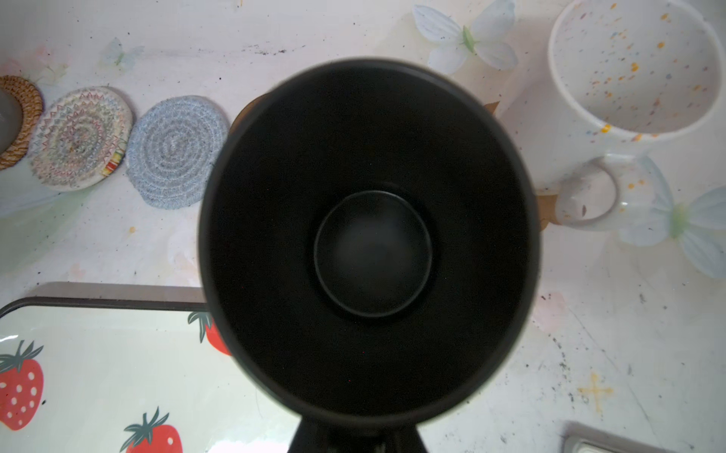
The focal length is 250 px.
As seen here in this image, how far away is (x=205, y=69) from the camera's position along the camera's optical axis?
268 mm

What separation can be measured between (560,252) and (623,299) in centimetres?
5.7

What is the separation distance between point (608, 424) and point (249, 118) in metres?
0.30

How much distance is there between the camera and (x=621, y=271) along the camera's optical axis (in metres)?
0.21

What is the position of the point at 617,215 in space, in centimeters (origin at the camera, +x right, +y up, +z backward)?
(13.6, 1.2, -13.2)

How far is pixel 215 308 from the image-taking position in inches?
2.39

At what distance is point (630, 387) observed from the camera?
0.640 feet

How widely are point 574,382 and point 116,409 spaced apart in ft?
1.21

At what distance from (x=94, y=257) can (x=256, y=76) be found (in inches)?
8.84

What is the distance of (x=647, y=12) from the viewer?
0.15 meters

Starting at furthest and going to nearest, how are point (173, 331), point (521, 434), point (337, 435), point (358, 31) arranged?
point (358, 31)
point (173, 331)
point (521, 434)
point (337, 435)

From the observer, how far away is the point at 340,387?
0.241ft

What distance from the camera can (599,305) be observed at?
20.7 centimetres

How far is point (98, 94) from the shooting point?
0.849 feet

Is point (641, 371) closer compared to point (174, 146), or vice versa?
point (641, 371)

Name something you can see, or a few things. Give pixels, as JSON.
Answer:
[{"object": "black mug", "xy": [369, 234]}]

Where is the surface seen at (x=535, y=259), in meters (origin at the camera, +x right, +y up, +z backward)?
(0.044, -0.004, -0.061)

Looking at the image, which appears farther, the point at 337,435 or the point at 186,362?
the point at 186,362
